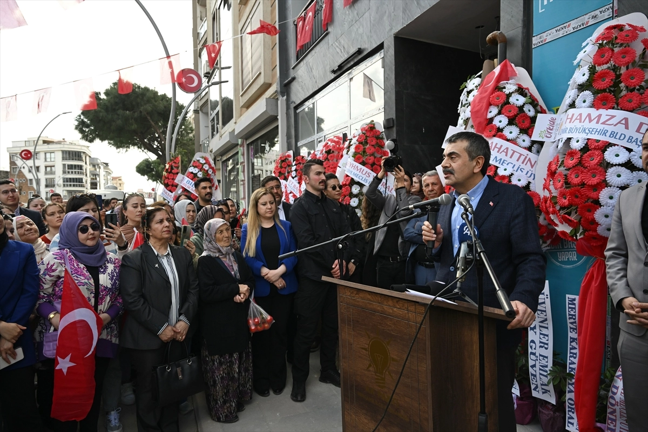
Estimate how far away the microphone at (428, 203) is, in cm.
226.4
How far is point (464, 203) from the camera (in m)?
2.033
